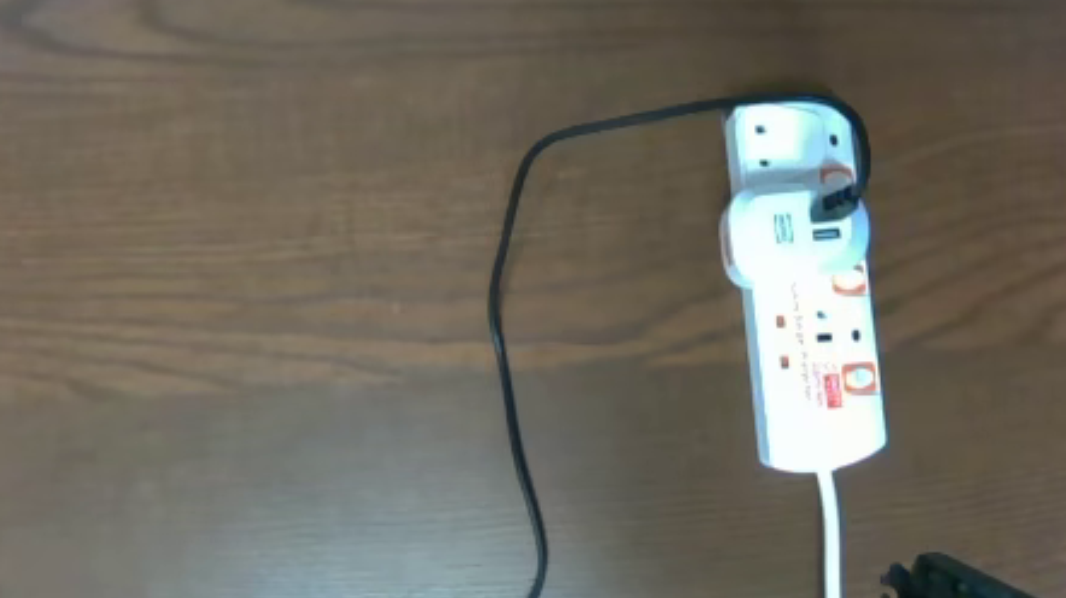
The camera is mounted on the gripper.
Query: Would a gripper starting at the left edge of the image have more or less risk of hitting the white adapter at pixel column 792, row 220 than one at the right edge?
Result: less
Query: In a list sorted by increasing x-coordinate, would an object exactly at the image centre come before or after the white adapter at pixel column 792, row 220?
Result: before
